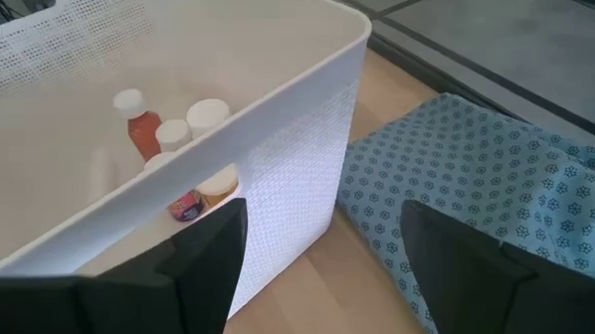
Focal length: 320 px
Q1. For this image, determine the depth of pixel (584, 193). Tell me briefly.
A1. Roughly 26.0 cm.

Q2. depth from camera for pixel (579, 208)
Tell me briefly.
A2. Close to 25.8 cm.

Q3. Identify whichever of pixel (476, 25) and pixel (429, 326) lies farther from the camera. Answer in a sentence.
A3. It's pixel (476, 25).

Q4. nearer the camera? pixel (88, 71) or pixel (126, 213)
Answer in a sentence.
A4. Pixel (126, 213) is nearer.

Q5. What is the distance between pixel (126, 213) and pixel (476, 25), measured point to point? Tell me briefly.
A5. Somewhere around 250.2 cm.

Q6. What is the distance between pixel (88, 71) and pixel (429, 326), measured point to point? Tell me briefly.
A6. Close to 47.2 cm.

